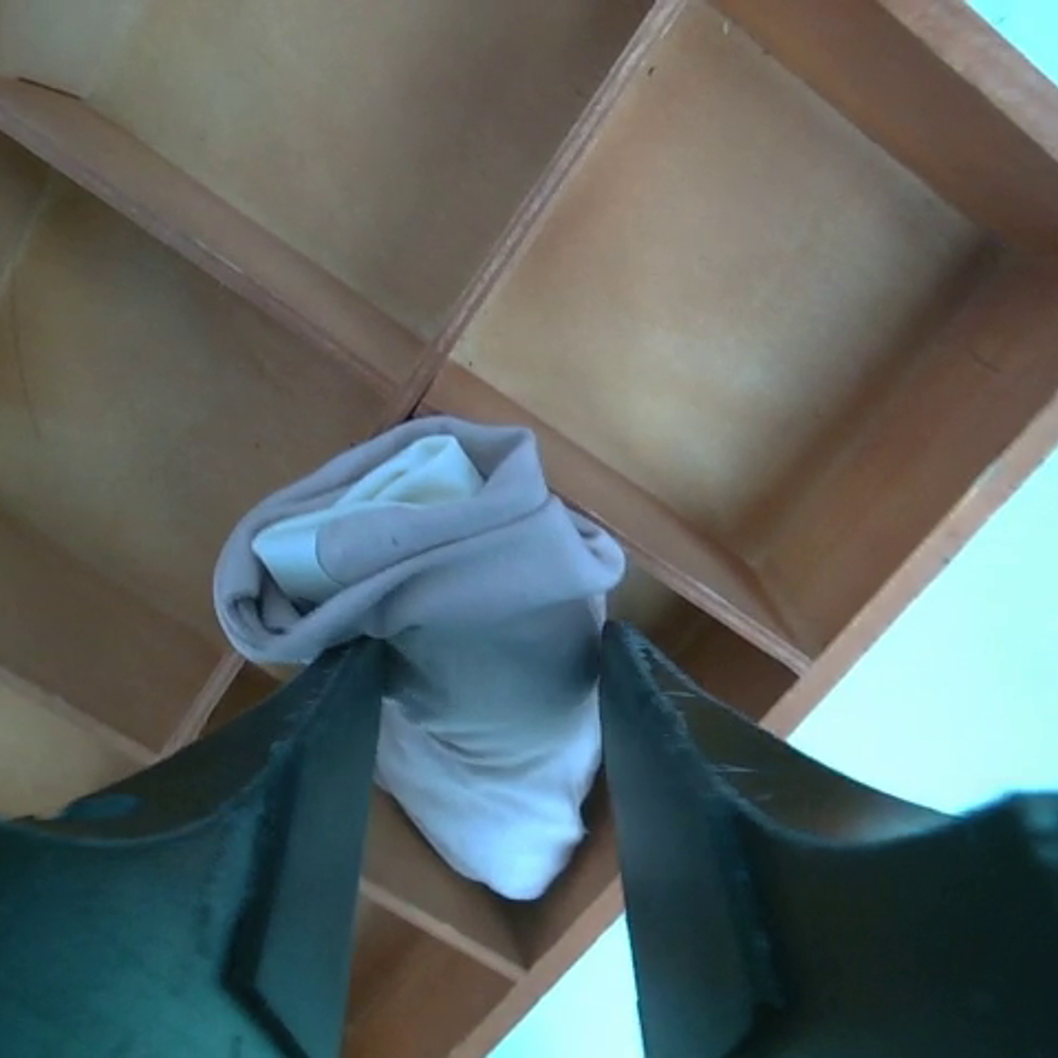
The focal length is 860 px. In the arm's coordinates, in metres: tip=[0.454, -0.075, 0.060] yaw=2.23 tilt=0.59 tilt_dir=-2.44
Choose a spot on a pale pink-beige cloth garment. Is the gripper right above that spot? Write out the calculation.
Pale pink-beige cloth garment: at (430, 541)
Where the gripper would land: (488, 638)
Offset right in the picture ≈ -0.007 m
Offset up in the picture ≈ 0.025 m
Picture right, in the arm's axes = (cos(yaw), sin(yaw)) = (cos(2.23), sin(2.23)) = (-0.612, 0.790)
Picture up, in the arm's axes = (-sin(yaw), cos(yaw)) = (-0.790, -0.612)
Move = offset right * picture right + offset up * picture up = -0.007 * (-0.612, 0.790) + 0.025 * (-0.790, -0.612) = (-0.015, -0.021) m
New position = tip + move = (0.454, -0.075) + (-0.015, -0.021) = (0.439, -0.096) m
Length of the move = sqrt((-0.015)^2 + (-0.021)^2) = 0.026 m
Lined up (within 0.02 m)? 0.026 >= 0.02, so no
